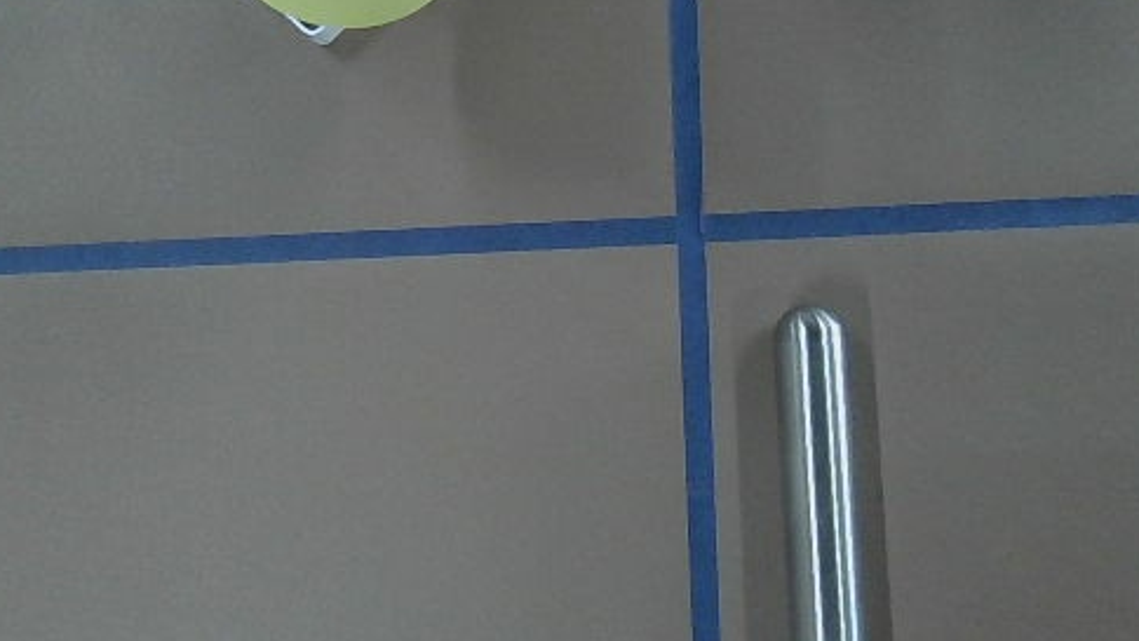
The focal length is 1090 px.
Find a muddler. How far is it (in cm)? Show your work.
Location: (827, 583)
Endpoints: (791, 609), (866, 607)
Size in pixels = √((866 − 791)² + (609 − 607)²) = 75 px
Actual size ≈ 2.5 cm
Distance from the camera = focal length × actual size / size in pixels = 1090 × 2.5 / 75 = 36.3 cm
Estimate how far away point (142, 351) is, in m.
0.40
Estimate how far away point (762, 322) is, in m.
0.38
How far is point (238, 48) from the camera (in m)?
0.39
